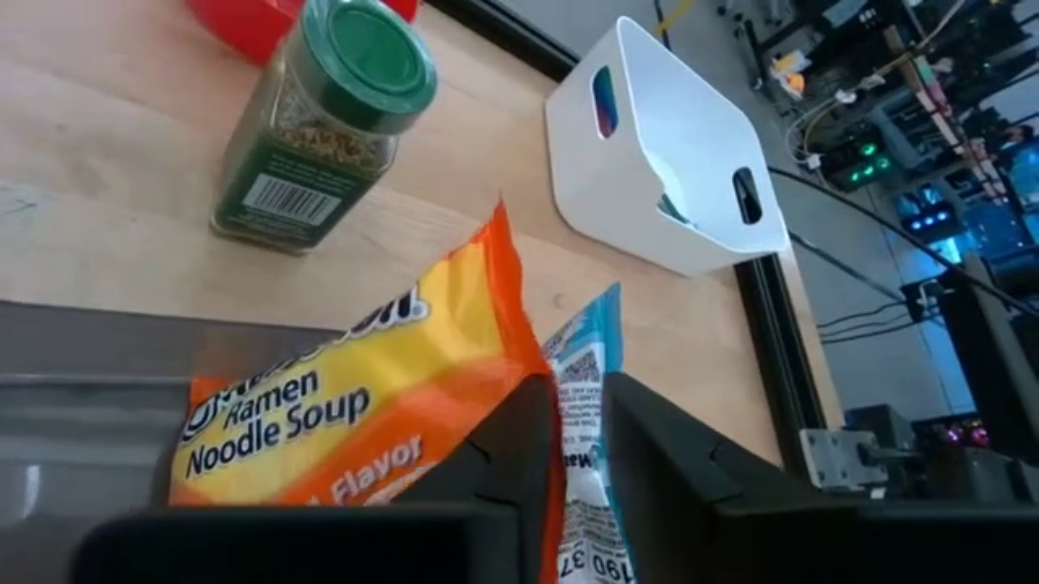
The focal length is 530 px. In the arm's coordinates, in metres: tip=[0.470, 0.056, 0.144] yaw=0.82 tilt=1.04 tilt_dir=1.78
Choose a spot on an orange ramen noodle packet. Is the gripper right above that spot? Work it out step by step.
Orange ramen noodle packet: pixel (340, 404)
Where the gripper would land: (293, 457)
Offset right in the image ≈ -0.025 m (measured in the arm's xy plane; from this camera angle, the point appears right of the landing spot)
Offset up in the image ≈ 0.001 m
Image right, in the arm's axes = (cos(yaw), sin(yaw)) = (cos(0.82), sin(0.82)) = (0.682, 0.731)
Image up, in the arm's axes = (-sin(yaw), cos(yaw)) = (-0.731, 0.682)
Move = offset right * image right + offset up * image up = -0.025 * (0.682, 0.731) + 0.001 * (-0.731, 0.682) = (-0.018, -0.018) m
Target = tip + move = (0.470, 0.056) + (-0.018, -0.018) = (0.452, 0.038) m
Distance to move = sqrt((-0.018)^2 + (-0.018)^2) = 0.025 m
Lined up (within 0.02 m)? 0.025 >= 0.02, so no
